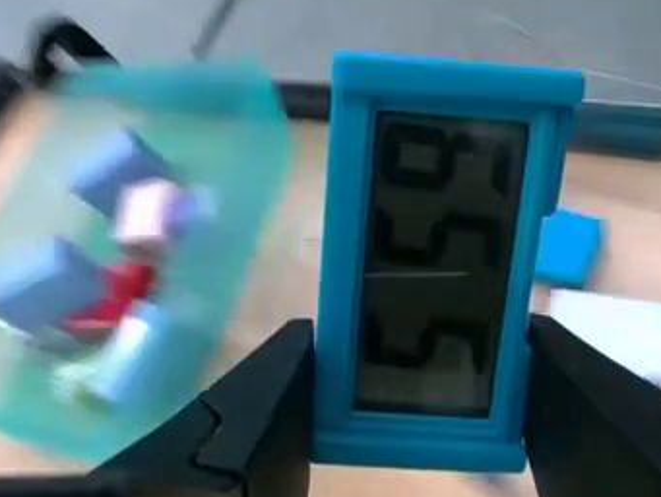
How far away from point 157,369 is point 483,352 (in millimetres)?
287

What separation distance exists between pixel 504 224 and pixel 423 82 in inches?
0.91

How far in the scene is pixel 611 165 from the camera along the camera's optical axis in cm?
32.3

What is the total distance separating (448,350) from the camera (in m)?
0.094

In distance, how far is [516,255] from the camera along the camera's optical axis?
0.090 meters

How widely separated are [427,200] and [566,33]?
1563 millimetres

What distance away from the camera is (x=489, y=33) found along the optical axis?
1.560 m

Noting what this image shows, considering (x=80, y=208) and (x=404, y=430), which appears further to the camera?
(x=80, y=208)

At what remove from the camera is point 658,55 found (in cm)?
133.3

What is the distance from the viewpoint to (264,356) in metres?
0.088

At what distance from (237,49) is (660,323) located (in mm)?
1857

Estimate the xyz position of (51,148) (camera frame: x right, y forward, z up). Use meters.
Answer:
(-0.201, 0.462, 0.072)

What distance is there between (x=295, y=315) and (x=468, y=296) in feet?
0.924

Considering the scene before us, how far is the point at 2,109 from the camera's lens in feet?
2.049

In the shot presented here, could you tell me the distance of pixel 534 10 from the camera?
1.538 m

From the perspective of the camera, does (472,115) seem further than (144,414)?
No

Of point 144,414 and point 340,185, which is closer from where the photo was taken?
point 340,185

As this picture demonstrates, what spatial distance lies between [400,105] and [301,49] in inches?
72.21

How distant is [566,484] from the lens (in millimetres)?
81

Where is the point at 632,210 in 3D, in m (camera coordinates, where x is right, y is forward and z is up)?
(0.151, 0.307, 0.019)

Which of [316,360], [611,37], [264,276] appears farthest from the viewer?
[611,37]

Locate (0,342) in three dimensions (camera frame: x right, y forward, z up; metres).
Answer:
(-0.223, 0.437, -0.063)

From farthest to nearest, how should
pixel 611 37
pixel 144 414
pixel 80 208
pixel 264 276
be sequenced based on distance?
pixel 611 37 → pixel 80 208 → pixel 264 276 → pixel 144 414
